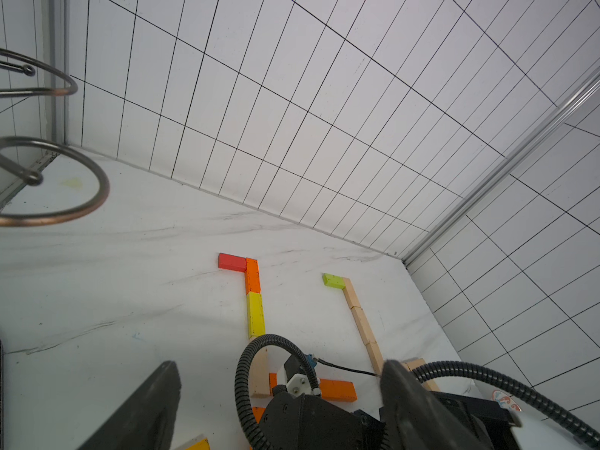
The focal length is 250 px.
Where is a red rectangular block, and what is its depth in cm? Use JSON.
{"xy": [235, 263], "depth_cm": 55.1}
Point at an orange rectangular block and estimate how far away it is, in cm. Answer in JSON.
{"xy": [252, 284], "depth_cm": 53.4}
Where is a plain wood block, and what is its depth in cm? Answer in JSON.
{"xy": [350, 296], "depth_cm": 66.8}
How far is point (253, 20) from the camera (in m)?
0.512
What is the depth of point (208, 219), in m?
0.627
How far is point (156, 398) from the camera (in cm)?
7.8
